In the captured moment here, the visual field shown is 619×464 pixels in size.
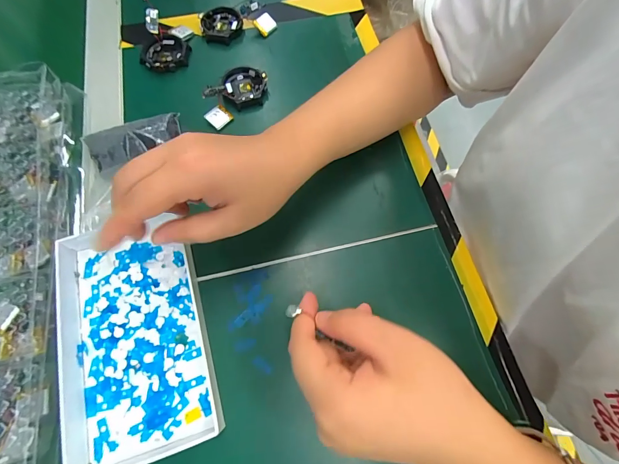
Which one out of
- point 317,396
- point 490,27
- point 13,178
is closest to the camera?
point 317,396

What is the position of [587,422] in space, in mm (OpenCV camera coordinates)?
(180, 122, 209)

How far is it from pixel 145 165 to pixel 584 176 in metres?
0.251

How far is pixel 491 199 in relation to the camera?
242mm

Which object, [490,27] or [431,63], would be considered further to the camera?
[431,63]

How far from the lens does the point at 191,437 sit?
9.56 inches

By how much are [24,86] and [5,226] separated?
156 millimetres

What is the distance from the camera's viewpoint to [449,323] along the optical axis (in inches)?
10.81

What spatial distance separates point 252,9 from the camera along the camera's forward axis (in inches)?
14.45

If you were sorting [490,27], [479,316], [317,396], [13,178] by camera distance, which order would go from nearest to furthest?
[317,396], [490,27], [479,316], [13,178]

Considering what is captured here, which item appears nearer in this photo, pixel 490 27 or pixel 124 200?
pixel 124 200

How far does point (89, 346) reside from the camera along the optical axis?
25.9 centimetres

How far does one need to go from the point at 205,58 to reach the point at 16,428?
0.384 meters

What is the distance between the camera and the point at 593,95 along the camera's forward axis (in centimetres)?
16.3

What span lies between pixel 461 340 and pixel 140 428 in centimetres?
25.7

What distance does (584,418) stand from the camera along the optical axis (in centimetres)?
21.2

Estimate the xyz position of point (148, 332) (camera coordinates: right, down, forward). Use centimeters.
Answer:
(-13.0, 8.1, 26.5)

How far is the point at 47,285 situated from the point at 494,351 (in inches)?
14.74

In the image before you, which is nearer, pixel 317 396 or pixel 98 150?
pixel 317 396

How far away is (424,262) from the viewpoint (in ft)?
0.960

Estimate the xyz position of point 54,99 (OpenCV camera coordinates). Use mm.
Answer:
(-273, -143, 345)

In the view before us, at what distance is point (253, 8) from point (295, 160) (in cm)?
25.8

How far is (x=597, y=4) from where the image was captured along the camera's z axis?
0.517 ft
